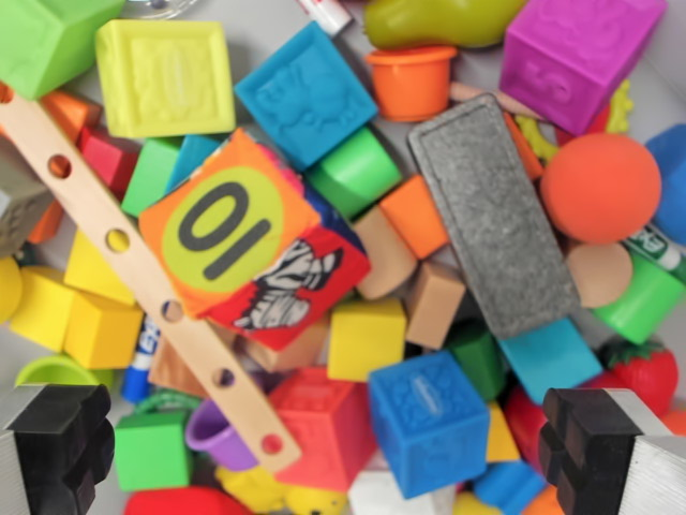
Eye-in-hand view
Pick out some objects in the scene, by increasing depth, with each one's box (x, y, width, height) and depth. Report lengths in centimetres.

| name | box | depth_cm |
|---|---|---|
| purple rubber cube | [501, 0, 167, 135] | 25.9 |
| green rubber cube | [0, 0, 125, 100] | 26.5 |
| yellow rubber cube | [95, 19, 141, 118] | 27.5 |
| orange ball | [541, 134, 120, 111] | 28.1 |
| blue rubber cube | [235, 23, 142, 148] | 28.4 |
| orange toy cup | [367, 46, 91, 76] | 29.5 |
| blue rubber cube | [369, 351, 121, 147] | 29.9 |
| gray felt eraser | [409, 94, 171, 245] | 29.9 |
| wooden strip with holes | [0, 91, 301, 380] | 31.6 |
| yellow rubber cube | [327, 298, 79, 84] | 33.2 |
| blue rubber cube | [499, 319, 103, 85] | 33.4 |
| yellow rubber cube | [64, 293, 80, 76] | 33.5 |
| yellow rubber cube | [64, 231, 71, 75] | 33.9 |
| green rubber cube | [446, 321, 60, 81] | 34.2 |
| yellow rubber cube | [10, 266, 66, 86] | 34.7 |
| red toy strawberry | [606, 341, 72, 75] | 34.7 |
| yellow rubber cube | [487, 401, 33, 63] | 35.8 |
| green rubber cube | [115, 411, 77, 80] | 36.2 |
| purple toy cup | [185, 399, 72, 73] | 36.9 |

